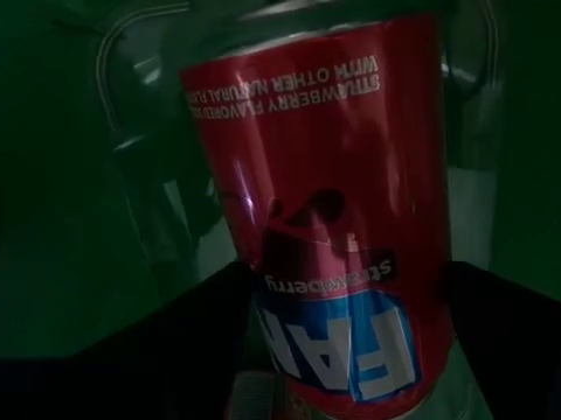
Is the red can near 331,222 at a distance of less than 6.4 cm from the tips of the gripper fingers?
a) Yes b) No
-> a
